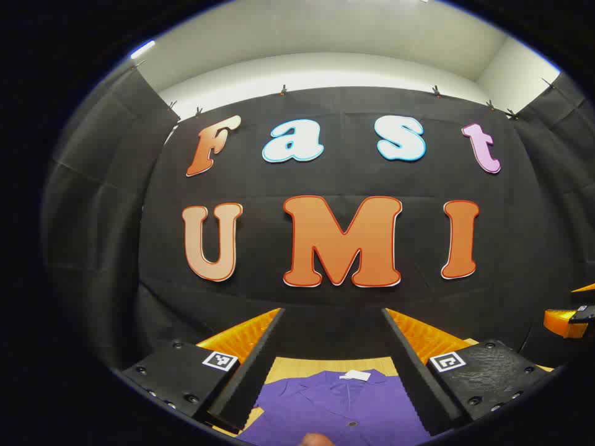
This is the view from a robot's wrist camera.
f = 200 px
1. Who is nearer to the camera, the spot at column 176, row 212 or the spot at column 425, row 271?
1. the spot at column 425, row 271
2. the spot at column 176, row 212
1
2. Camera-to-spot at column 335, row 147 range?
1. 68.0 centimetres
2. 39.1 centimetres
1
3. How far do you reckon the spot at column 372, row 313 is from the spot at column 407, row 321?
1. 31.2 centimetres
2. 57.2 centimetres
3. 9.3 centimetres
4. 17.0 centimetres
2
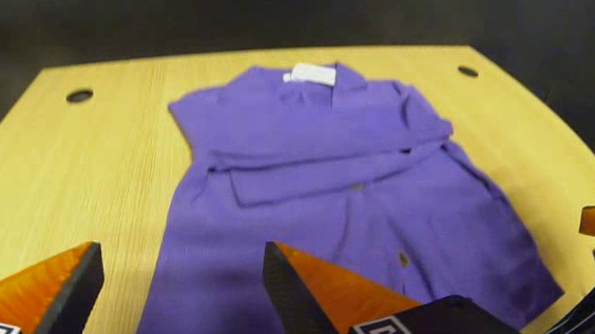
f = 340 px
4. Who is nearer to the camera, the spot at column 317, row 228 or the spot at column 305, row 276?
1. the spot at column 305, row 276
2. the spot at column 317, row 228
1
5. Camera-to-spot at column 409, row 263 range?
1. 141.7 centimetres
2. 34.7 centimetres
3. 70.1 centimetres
2
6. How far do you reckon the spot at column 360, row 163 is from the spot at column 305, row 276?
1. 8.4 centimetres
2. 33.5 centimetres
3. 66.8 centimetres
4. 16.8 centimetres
2
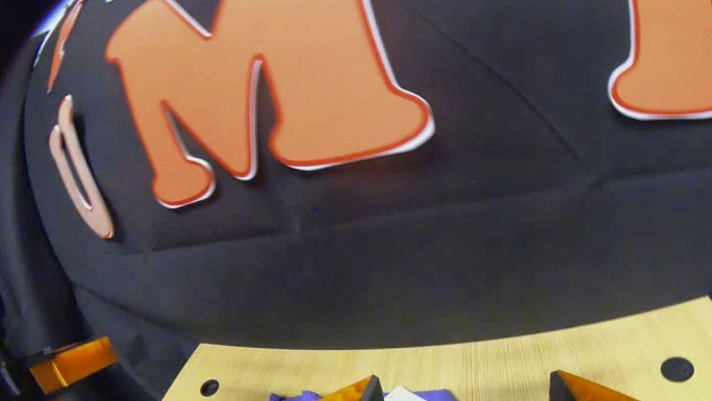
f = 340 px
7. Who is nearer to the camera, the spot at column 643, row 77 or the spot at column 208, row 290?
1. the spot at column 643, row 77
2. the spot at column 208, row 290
1
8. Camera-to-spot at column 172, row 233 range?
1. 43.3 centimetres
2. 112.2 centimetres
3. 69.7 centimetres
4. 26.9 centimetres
1
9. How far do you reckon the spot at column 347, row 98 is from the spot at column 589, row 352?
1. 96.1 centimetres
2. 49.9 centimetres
2
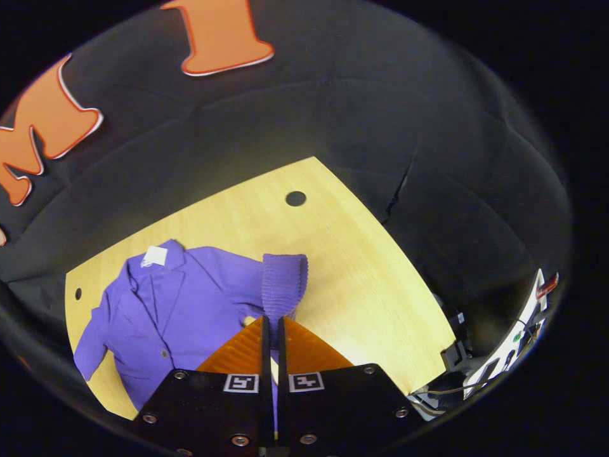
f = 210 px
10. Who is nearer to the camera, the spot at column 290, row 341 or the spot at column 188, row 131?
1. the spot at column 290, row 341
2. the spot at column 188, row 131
1
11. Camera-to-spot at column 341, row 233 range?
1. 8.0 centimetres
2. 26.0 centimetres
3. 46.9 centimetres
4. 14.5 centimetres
3
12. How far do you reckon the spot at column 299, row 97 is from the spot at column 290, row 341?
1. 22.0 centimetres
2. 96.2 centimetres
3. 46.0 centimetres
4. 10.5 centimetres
3
